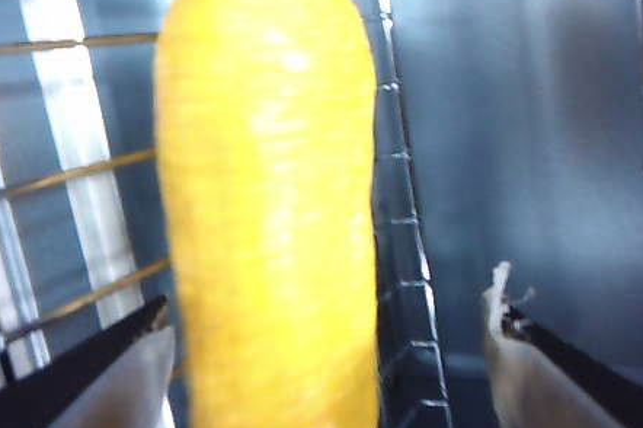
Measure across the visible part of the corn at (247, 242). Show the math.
Real span ≈ 4.3 cm
Opposite edges: (169, 243), (374, 241)
Span in the image = √((374 − 169)² + (243 − 241)²) = 205 px
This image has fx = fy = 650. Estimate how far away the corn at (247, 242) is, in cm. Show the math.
Depth = focal length × real span / span in the image = 650 × 4.3 / 205 = 13.6 cm
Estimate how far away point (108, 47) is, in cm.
16.6
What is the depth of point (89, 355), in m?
0.101
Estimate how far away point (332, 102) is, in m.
0.128
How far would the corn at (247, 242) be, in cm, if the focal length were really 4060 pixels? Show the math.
Depth = focal length × real span / span in the image = 4060 × 4.3 / 205 = 85.2 cm
